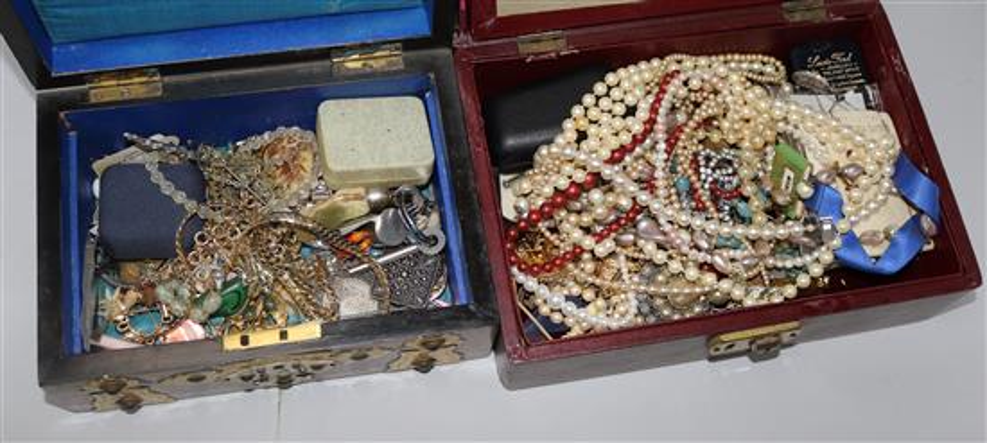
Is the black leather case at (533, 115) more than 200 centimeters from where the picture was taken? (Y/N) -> N.
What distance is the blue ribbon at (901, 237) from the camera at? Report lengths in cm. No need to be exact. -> I'd say 94 centimeters.
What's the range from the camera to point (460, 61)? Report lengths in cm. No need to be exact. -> Maybe 94 centimeters.
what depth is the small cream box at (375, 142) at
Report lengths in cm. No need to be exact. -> 93 centimeters or so.
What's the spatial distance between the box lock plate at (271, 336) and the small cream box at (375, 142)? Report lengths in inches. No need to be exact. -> That's roughly 5 inches.
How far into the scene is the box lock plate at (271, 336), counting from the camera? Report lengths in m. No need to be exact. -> Approximately 0.87 meters.
